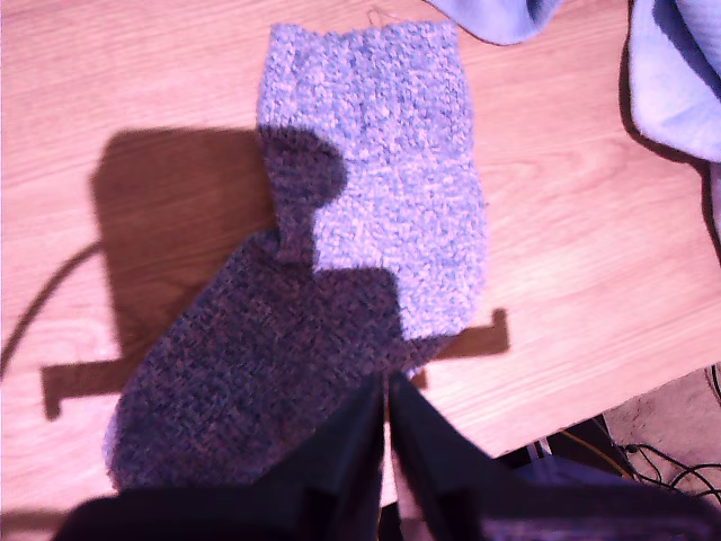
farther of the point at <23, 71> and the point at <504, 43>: the point at <504, 43>
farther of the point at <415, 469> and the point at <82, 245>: the point at <82, 245>
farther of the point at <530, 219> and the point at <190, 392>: the point at <530, 219>
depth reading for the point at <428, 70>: 20.9 centimetres
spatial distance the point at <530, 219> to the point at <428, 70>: 7.9 centimetres
